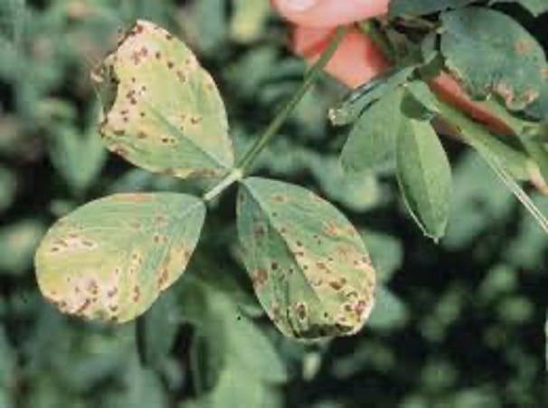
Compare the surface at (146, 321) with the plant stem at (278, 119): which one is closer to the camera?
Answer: the plant stem at (278, 119)
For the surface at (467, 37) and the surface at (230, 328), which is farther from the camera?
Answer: the surface at (230, 328)
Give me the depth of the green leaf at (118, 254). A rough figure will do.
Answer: roughly 30 centimetres
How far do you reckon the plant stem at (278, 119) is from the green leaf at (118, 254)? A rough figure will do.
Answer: roughly 3 centimetres
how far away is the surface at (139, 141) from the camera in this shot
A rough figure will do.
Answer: roughly 31 centimetres
